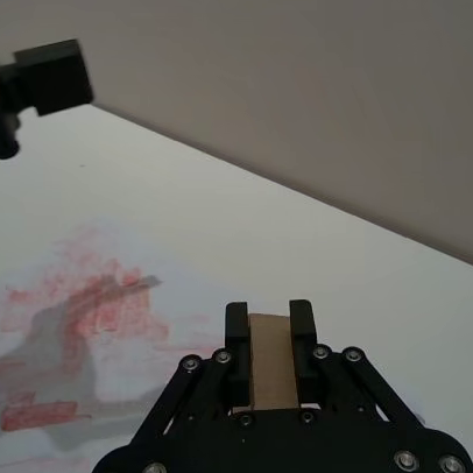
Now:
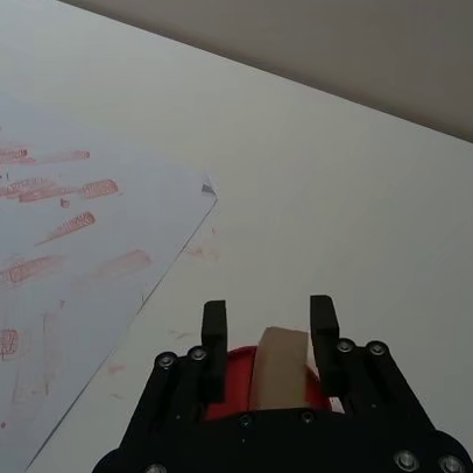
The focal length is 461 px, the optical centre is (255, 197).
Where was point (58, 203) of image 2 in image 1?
hidden
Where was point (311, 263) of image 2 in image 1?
out of view
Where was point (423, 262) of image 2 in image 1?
out of view
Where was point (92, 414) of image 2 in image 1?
out of view
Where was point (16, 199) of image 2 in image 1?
hidden
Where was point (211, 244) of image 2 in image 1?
out of view
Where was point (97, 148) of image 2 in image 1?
hidden
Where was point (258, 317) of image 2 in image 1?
out of view
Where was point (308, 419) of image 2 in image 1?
on the gripper
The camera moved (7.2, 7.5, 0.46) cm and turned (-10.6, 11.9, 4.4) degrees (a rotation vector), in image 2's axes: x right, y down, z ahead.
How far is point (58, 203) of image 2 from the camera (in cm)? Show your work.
Match in image 1: hidden, so can't triangulate
Estimated depth ≈ 27.3 cm
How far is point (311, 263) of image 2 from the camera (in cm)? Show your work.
Match in image 1: out of view, so can't triangulate
Estimated depth ≈ 26.4 cm
